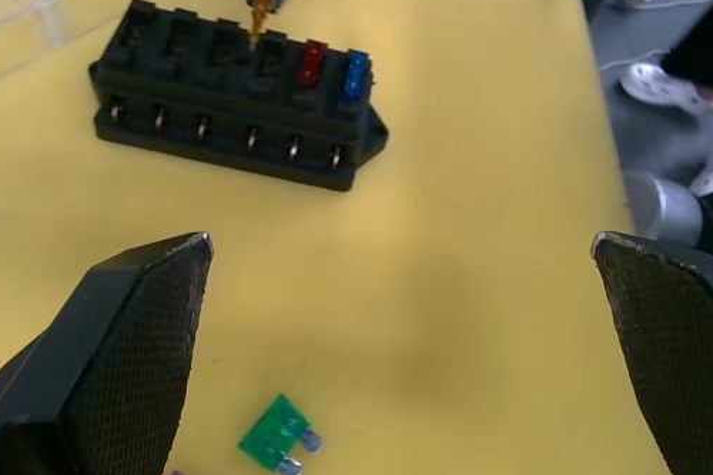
[request] So which is further, the green fuse at (281, 428) or the red fuse at (310, 72)?
[reply] red fuse
[request] narrower than 1.7 centimeters, the black fuse box? True or false?
[reply] False.
[request] Can u tell how long the black fuse box is
I need it in centimeters. Leave out the unit.
[reply] 10.1
[request] Range to the black fuse box? I need it in centimeters. Leave out the unit.
[reply] 18.3
